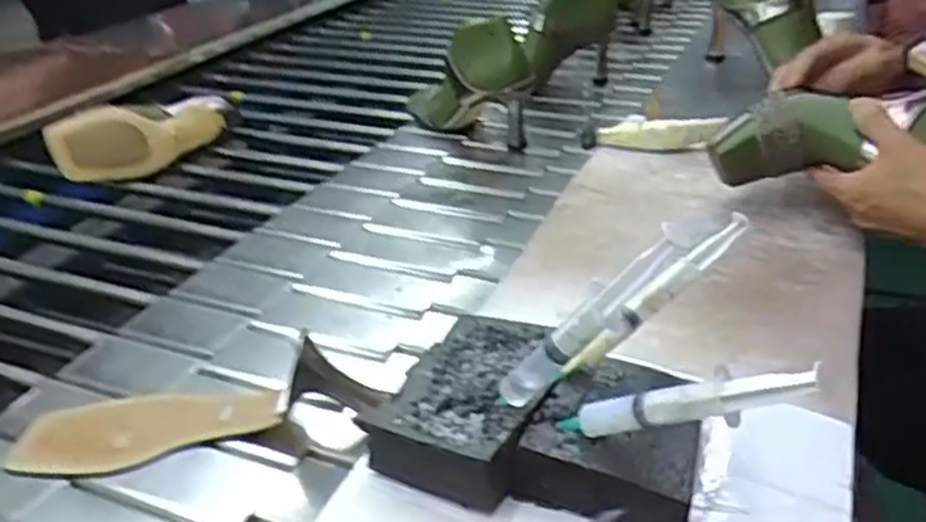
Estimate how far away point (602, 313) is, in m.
0.41
